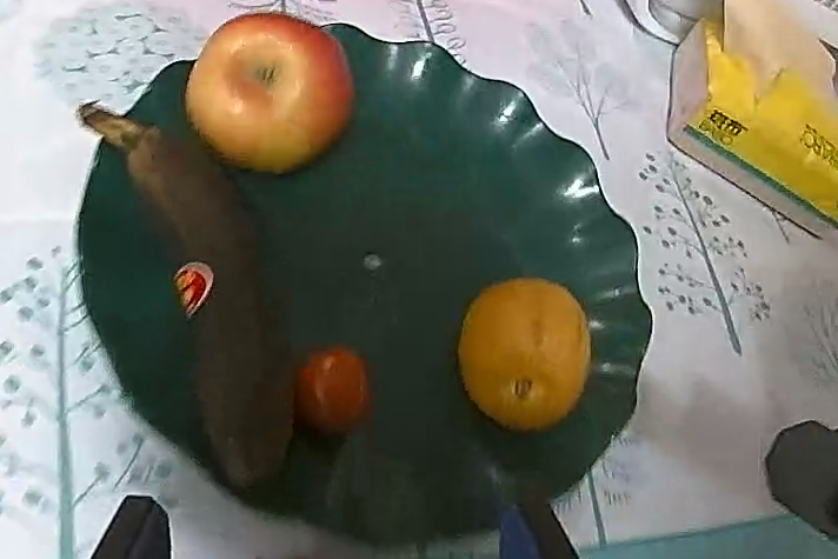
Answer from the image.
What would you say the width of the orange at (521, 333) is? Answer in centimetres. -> Approximately 4.9 centimetres.
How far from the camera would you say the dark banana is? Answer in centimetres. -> Approximately 23.8 centimetres.
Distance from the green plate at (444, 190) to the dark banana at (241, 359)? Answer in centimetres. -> Approximately 14.3 centimetres.
